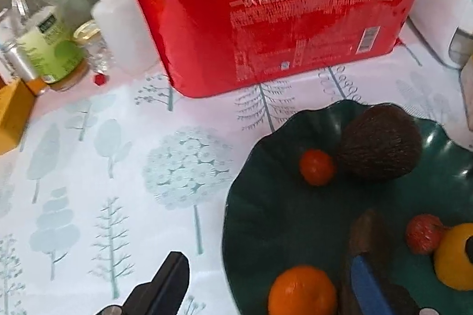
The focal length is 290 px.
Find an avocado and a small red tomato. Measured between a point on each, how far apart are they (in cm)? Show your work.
Avocado: at (380, 148), depth ≈ 19.8 cm
Small red tomato: at (318, 168), depth ≈ 21.7 cm
Difference across the image ≈ 4.7 cm
Depth difference = 21.7 − 19.8 = 1.9 cm
Straight-line distance = √(difference across the image² + depth difference²) = √(4.7² + 1.9²) = 5.1 cm
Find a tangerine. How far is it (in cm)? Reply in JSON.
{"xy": [301, 300], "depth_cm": 16.0}
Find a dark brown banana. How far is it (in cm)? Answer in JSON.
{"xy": [371, 241], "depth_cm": 17.8}
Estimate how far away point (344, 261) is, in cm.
19.3
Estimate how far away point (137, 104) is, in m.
0.293
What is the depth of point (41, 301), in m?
0.194
